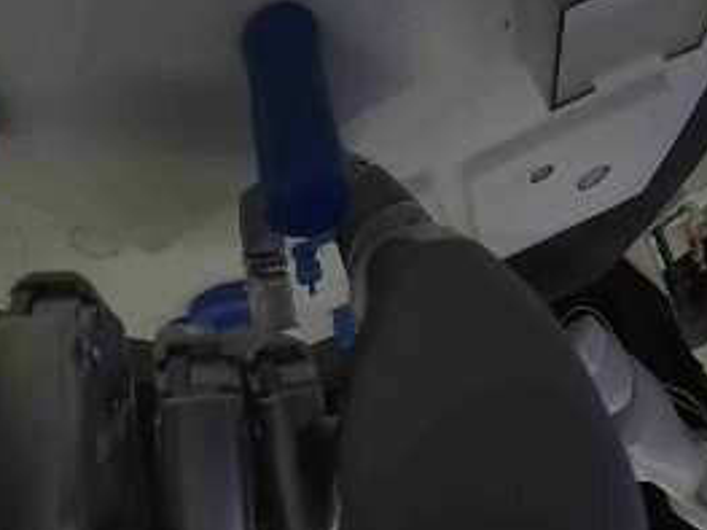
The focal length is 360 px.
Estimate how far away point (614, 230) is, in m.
0.335
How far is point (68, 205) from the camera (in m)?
0.093
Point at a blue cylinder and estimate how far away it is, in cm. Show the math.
Pixel: (299, 149)
Edges: (278, 3), (311, 235)
Size in the image = sqrt((311 - 278)**2 + (235 - 3)**2) = 234 px
Actual size ~ 4.1 cm
Distance = focal length * actual size / size in the image = 360 * 4.1 / 234 = 6.3 cm
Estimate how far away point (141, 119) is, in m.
0.078
